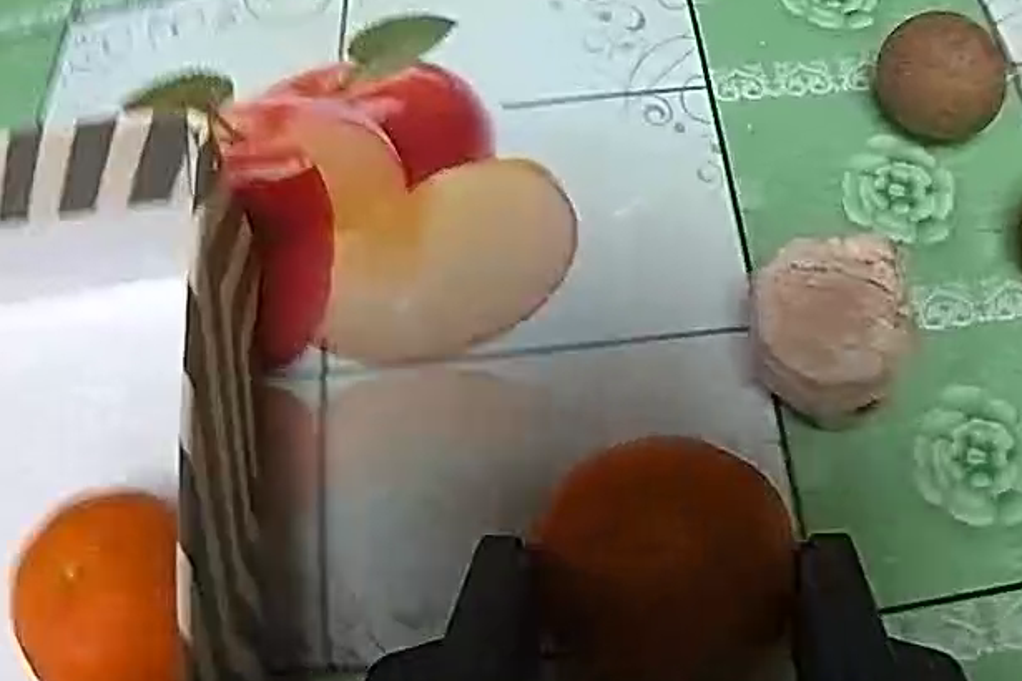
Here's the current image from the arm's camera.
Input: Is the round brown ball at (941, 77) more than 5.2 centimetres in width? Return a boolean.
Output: false
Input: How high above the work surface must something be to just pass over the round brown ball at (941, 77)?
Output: 2.0 centimetres
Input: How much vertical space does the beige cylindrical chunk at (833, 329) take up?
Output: 1.9 centimetres
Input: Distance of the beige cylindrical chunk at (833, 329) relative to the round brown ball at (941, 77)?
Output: 5.2 centimetres
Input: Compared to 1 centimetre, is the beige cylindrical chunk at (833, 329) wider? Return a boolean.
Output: true
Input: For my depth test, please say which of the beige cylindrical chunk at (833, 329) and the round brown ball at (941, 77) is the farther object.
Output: the round brown ball
